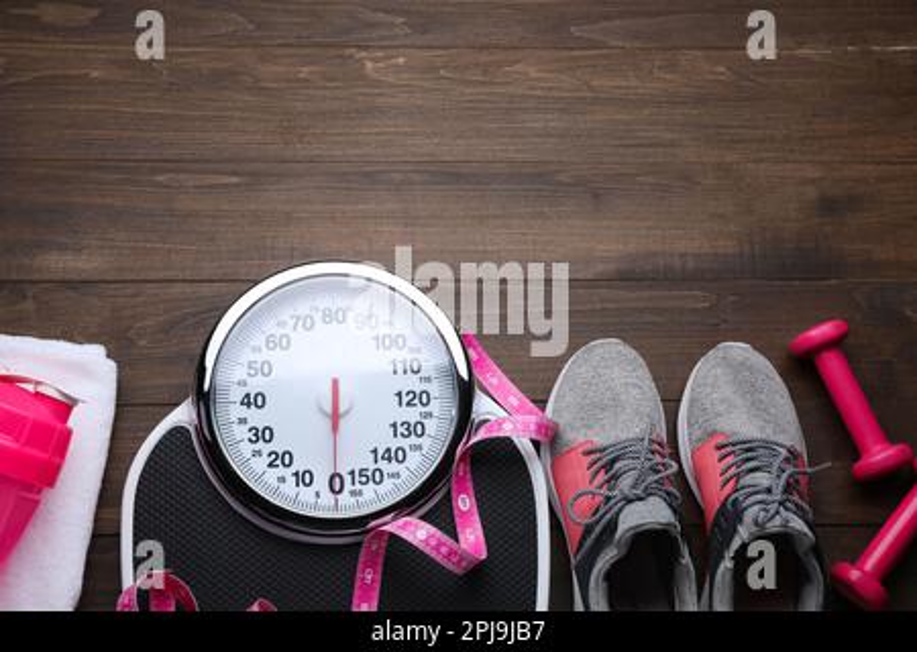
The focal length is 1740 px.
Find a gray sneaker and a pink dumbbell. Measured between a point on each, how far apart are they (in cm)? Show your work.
Gray sneaker: at (616, 483), depth: about 129.0 cm
Pink dumbbell: at (850, 400), depth: about 133.0 cm
Offset in the image plane: about 19.2 cm
Depth offset = 133.0 - 129.0 = 4.0 cm
Distance = sqrt(offset in the image plane^2 + depth offset^2) = sqrt(19.2^2 + 4.0^2) = 19.6 cm
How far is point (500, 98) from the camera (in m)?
1.399
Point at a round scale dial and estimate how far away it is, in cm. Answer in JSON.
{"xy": [333, 398], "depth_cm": 126.6}
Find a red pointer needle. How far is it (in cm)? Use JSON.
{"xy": [335, 428], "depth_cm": 126.6}
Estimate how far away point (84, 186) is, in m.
1.372
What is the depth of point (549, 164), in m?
1.389
